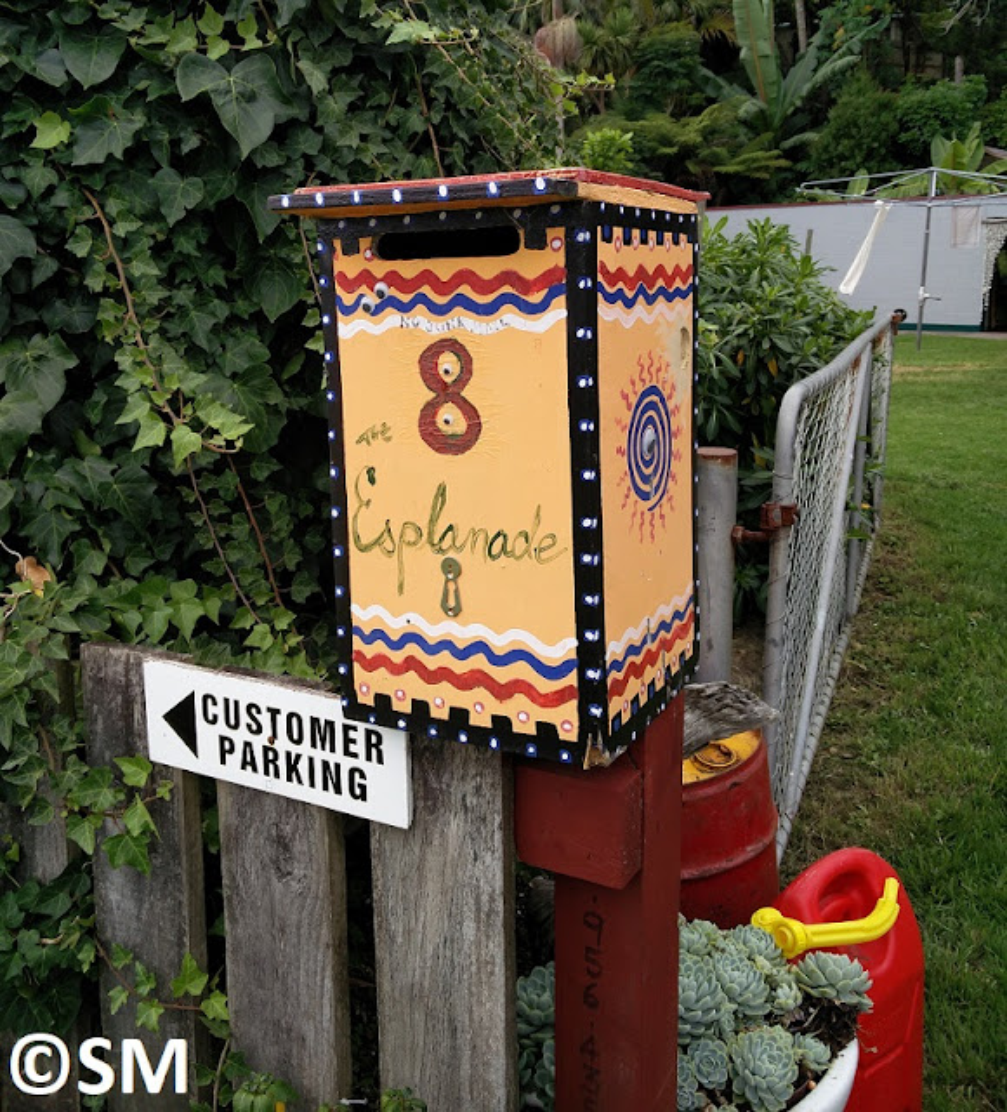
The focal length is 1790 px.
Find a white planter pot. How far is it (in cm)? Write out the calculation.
Position in the image: (832, 1083)
Edge pixels: (811, 1111), (858, 1043)
Apparent span = √((858 − 811)² + (1111 − 1043)²) = 83 px
True span ≈ 9.3 cm
Depth = focal length × true span ÷ apparent span = 1790 × 9.3 ÷ 83 = 200.6 cm
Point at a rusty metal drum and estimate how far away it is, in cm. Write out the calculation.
Position in the image: (728, 831)
Edge pixels: (724, 926), (731, 737)
Apparent span = √((731 − 724)² + (926 − 737)²) = 189 px
True span ≈ 24.9 cm
Depth = focal length × true span ÷ apparent span = 1790 × 24.9 ÷ 189 = 235.8 cm
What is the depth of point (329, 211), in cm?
170.6
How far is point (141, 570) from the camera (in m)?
2.197
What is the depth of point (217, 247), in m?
2.193
